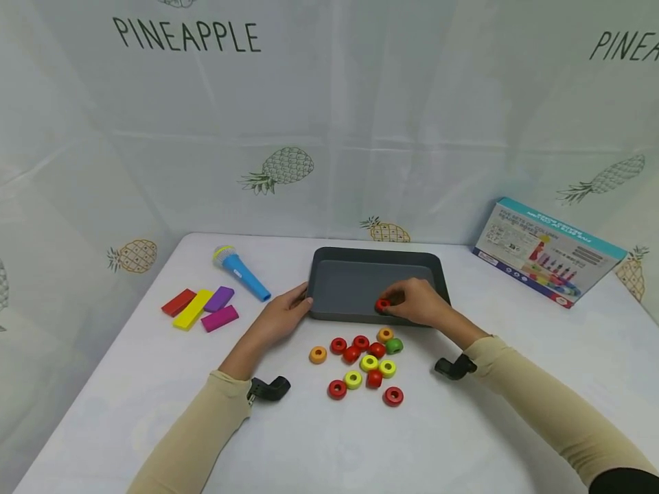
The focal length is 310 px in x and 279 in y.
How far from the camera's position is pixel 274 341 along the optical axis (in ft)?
1.62

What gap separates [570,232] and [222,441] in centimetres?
65.7

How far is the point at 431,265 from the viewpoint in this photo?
688 mm

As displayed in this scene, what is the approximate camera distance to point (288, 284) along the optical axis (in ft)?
2.26

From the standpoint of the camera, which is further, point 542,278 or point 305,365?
point 542,278

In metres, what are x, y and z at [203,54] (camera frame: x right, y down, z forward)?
(-0.168, -0.286, 0.424)

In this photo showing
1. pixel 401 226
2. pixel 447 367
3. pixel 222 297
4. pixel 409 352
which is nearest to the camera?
pixel 447 367

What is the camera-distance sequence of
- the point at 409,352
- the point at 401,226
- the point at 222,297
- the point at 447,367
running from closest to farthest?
1. the point at 447,367
2. the point at 409,352
3. the point at 222,297
4. the point at 401,226

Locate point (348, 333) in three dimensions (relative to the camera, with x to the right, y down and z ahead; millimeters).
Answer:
(35, 171, 557)

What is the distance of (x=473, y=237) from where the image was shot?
71.8 centimetres

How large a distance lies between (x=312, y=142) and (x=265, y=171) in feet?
0.37

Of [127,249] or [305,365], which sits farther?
[127,249]

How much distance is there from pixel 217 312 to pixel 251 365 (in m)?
0.16

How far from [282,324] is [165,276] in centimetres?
32.3

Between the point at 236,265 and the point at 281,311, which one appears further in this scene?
the point at 236,265

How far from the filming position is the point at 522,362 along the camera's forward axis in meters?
0.39

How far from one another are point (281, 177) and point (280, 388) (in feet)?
1.34

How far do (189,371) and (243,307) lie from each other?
14.4 cm

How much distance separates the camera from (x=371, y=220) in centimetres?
69.2

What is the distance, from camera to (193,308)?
59.3 centimetres

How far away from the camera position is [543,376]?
1.228 ft

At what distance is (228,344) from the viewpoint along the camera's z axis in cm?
55.5

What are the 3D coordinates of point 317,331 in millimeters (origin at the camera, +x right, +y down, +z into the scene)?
(-22, 169, 566)
